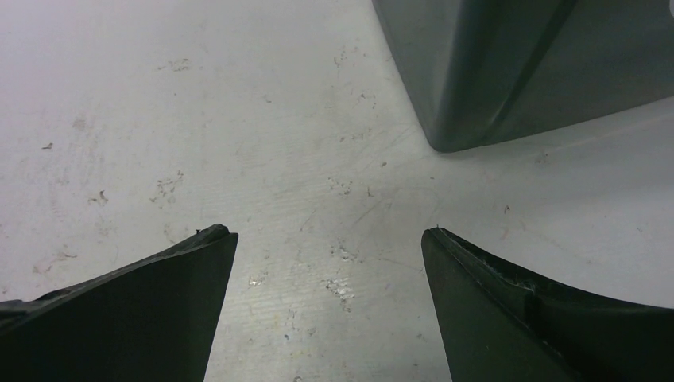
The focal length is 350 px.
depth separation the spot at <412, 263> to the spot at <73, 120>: 9.3 cm.
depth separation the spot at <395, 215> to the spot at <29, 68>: 11.2 cm.
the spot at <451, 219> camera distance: 28.0 cm.
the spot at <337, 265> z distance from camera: 27.9 cm.
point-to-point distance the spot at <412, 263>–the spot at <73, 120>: 37.7 cm.
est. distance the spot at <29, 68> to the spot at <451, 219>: 49.7 cm.
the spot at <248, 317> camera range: 27.3 cm.
